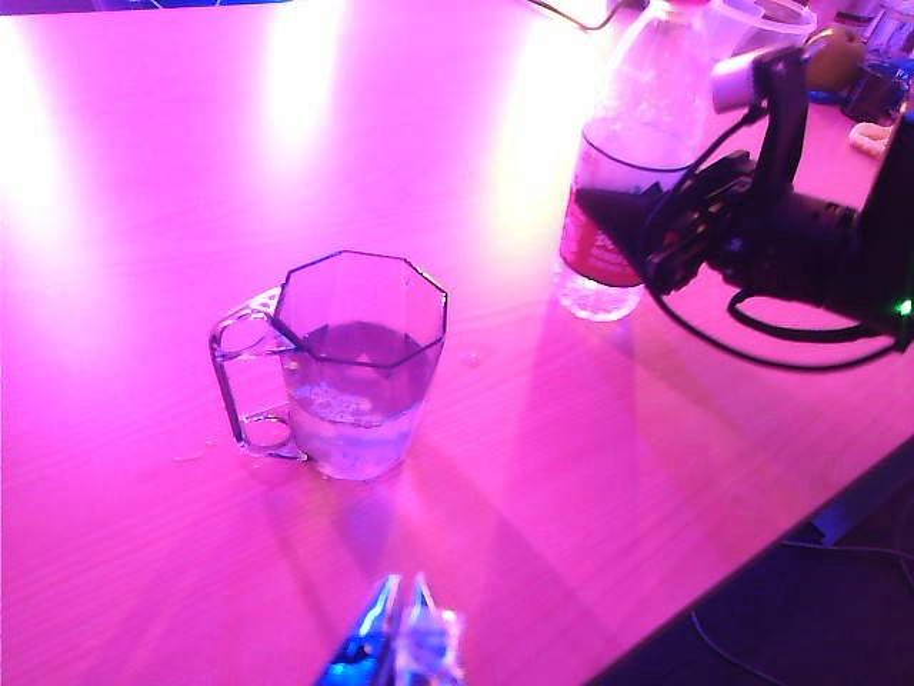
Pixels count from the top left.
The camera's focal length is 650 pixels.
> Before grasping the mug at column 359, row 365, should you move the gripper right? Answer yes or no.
No
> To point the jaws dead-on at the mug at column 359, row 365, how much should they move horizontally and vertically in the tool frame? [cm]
Left 4.0 cm and down 6.3 cm
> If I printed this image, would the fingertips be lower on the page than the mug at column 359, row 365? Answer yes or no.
Yes
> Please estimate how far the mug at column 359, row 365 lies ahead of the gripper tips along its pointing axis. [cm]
About 17.4 cm
